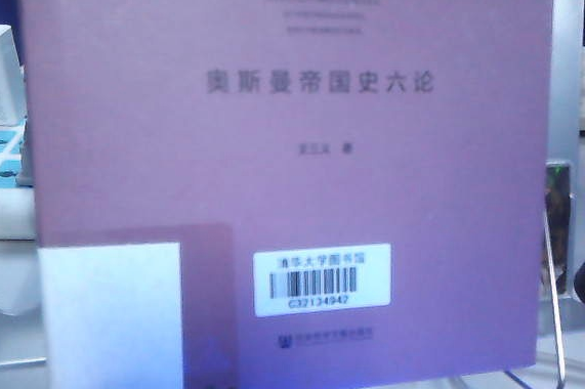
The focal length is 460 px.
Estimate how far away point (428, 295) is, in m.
0.143
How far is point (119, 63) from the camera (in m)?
0.116
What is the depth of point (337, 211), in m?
0.132
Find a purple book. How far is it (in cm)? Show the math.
Location: (288, 168)
Edge pixels: (36, 193), (543, 193)
Apparent size = 543 - 36 = 507 px
Actual size ≈ 14.8 cm
Distance = focal length * actual size / apparent size = 460 * 14.8 / 507 = 13.4 cm
